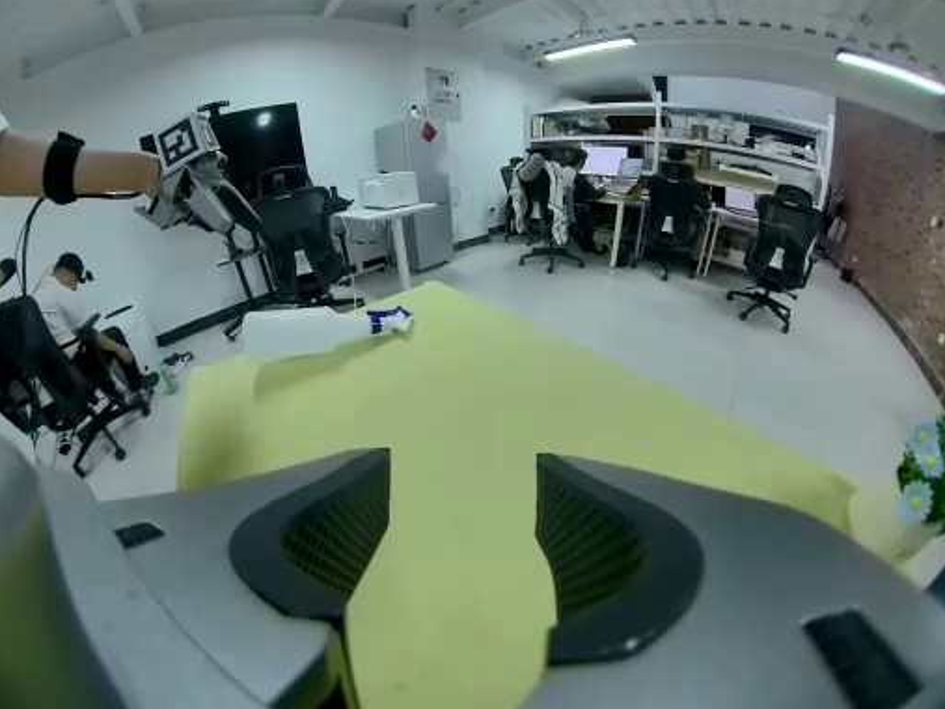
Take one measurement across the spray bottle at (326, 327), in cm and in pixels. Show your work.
Physical size: about 7.5 cm
Edge pixels: (325, 306), (329, 351)
Size in pixels = sqrt((329 - 325)^2 + (351 - 306)^2) = 45 px
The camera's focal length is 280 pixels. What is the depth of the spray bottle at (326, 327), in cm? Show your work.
Depth = focal length * physical size / size in pixels = 280 * 7.5 / 45 = 46.7 cm
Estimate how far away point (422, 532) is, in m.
0.215
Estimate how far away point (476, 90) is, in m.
2.892
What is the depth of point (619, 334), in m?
1.722
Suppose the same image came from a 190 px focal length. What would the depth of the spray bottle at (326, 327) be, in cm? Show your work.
Depth = focal length * physical size / size in pixels = 190 * 7.5 / 45 = 31.7 cm
